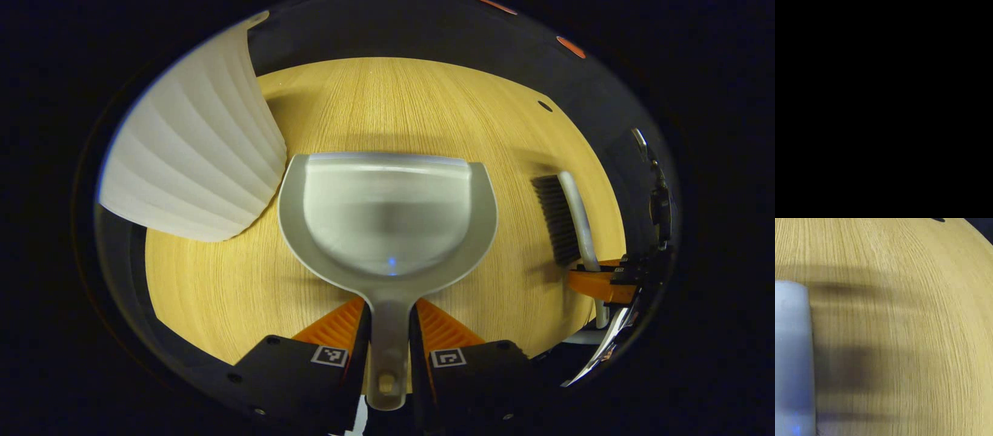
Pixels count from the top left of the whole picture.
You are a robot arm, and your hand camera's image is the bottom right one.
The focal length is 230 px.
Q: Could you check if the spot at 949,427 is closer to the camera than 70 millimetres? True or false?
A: False
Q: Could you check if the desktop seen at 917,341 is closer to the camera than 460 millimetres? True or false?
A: True
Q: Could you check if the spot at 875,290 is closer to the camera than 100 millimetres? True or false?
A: False
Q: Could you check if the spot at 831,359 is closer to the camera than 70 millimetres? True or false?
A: False
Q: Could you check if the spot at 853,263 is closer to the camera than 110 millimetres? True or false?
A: False
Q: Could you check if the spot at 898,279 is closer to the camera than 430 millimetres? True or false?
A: True
